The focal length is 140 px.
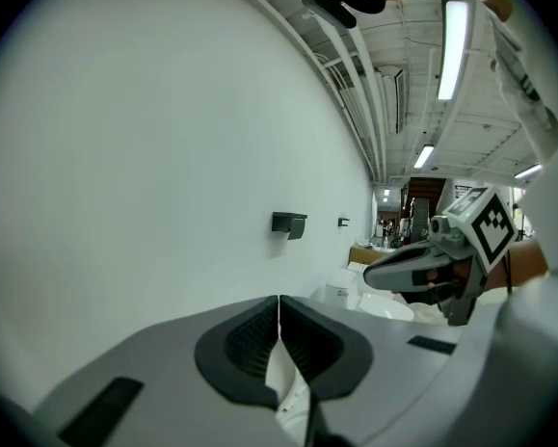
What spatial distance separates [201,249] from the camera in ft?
1.495

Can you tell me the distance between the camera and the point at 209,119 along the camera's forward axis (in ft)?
1.377

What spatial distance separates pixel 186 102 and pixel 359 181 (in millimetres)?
2915

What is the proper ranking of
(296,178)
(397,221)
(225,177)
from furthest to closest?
(397,221) > (296,178) > (225,177)

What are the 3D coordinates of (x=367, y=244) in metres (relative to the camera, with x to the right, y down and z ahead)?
(1.543, 0.360, 2.297)

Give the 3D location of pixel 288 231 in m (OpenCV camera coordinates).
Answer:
(0.046, 0.039, 0.689)

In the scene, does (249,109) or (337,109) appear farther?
(337,109)

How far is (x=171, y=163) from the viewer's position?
353 millimetres

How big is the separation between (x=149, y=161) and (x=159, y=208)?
0.137 m

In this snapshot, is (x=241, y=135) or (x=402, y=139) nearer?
(x=241, y=135)

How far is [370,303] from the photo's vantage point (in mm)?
913

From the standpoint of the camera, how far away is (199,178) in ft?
1.410

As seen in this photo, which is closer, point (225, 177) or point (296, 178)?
point (225, 177)

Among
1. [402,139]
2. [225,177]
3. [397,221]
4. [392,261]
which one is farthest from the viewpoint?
[397,221]

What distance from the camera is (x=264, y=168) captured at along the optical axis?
0.648 meters

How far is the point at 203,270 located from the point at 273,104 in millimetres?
849

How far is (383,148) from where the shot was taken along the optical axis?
220.6cm

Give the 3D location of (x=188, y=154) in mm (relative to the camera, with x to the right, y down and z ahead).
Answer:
(-284, -218, 389)

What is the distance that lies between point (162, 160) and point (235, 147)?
27.4 centimetres

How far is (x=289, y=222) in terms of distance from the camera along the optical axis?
679mm

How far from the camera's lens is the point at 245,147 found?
554mm

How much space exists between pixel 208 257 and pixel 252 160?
42.9cm

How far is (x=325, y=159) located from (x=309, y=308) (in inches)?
51.57
